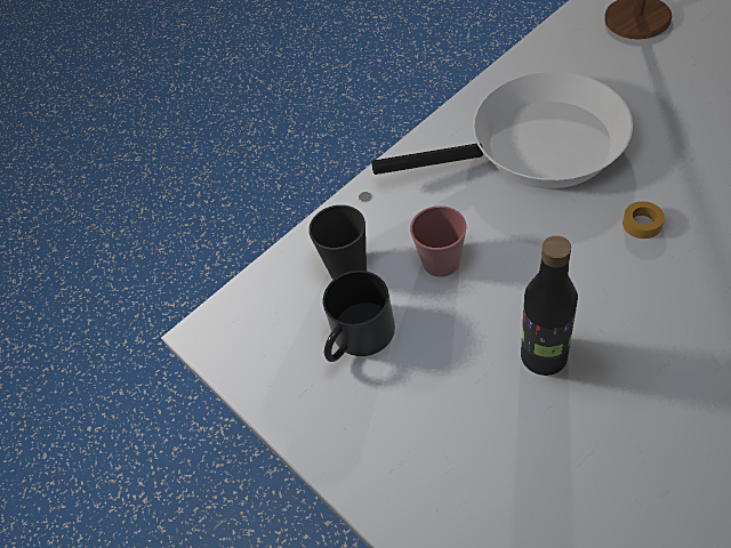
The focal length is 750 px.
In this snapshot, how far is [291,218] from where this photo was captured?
226.4 cm

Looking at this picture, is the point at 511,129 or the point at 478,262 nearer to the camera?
the point at 478,262

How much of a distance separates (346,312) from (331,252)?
3.78 inches

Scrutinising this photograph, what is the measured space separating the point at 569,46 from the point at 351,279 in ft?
2.097

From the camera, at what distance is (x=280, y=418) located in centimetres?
97.3

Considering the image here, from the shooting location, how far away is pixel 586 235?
42.38 inches

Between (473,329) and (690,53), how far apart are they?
2.156 ft

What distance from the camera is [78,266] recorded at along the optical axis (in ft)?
7.440

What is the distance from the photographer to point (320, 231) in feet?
3.451

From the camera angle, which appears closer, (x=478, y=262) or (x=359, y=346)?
(x=359, y=346)

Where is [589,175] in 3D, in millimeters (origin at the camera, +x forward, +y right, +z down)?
(1098, 329, -145)

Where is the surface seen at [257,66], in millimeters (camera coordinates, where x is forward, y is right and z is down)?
(2715, -391, -752)

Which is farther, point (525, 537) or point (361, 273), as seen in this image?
point (361, 273)

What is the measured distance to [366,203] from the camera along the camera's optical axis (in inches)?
46.03

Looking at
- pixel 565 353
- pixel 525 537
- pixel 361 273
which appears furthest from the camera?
pixel 361 273

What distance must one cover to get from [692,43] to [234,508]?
136.9 centimetres

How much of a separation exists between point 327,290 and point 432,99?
164.0cm

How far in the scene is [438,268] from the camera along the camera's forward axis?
1.048m

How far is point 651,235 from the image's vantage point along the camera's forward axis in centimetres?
105.5

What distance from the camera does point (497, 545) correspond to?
0.844 metres

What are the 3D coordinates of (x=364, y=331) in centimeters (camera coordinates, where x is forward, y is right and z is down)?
(96.1, -0.1, 7.4)

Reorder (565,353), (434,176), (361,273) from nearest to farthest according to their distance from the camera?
(565,353) < (361,273) < (434,176)

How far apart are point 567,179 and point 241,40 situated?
203.2 centimetres
